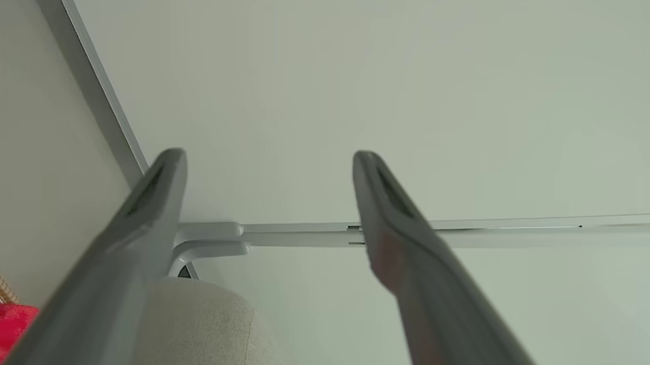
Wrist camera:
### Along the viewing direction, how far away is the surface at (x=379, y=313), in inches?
44.3

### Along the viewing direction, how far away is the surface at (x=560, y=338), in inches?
44.1

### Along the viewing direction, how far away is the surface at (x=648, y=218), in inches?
34.4

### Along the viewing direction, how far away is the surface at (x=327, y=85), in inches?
27.6

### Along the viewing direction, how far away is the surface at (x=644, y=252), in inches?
35.8

